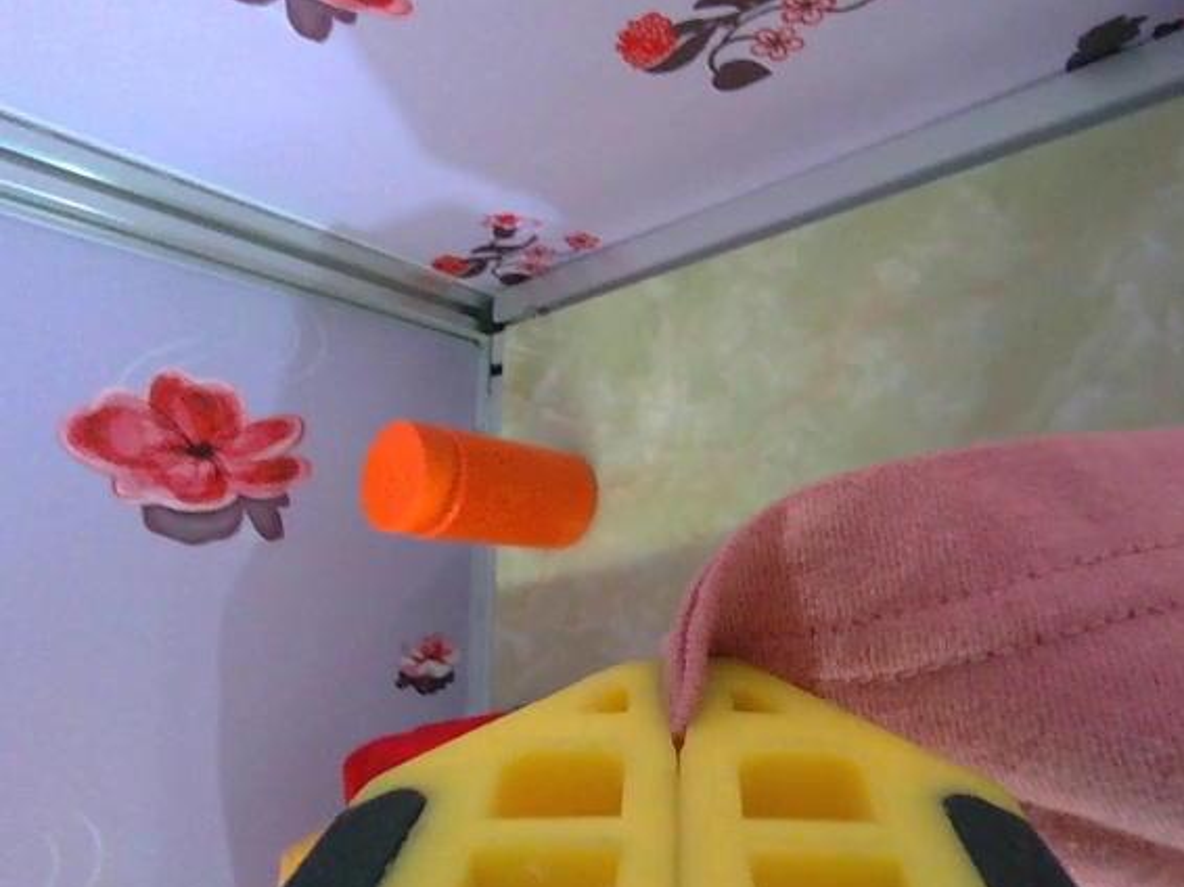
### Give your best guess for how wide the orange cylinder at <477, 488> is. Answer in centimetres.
Just about 5.1 cm.

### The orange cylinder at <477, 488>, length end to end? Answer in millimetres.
Around 118 mm, longest side.

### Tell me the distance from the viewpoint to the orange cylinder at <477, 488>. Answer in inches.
Looks like 14.6 in.

